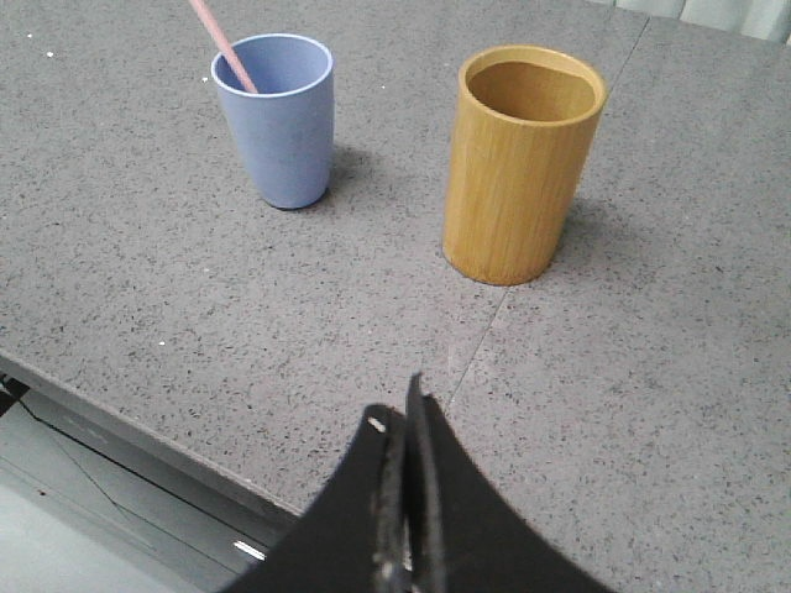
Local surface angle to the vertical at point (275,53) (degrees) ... 10
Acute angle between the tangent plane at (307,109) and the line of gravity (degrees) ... 4
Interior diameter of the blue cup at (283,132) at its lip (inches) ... 2.9
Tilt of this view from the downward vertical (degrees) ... 40
